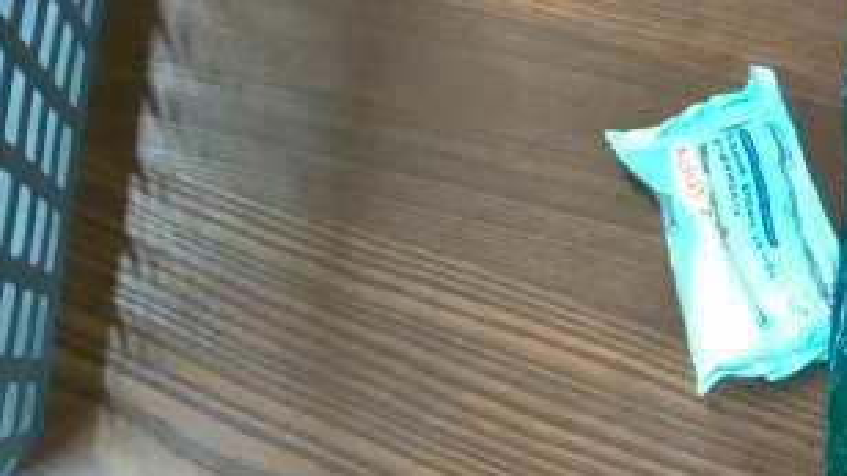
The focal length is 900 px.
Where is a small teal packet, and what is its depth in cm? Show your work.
Location: (721, 166)
Edge pixels: (692, 107), (789, 373)
Apparent size = √((789 - 692)² + (373 - 107)²) = 283 px
True size ≈ 11.5 cm
Distance = focal length · true size / apparent size = 900 · 11.5 / 283 = 36.6 cm
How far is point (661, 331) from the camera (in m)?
0.392
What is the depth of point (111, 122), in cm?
43.6
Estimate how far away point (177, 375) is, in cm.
41.3
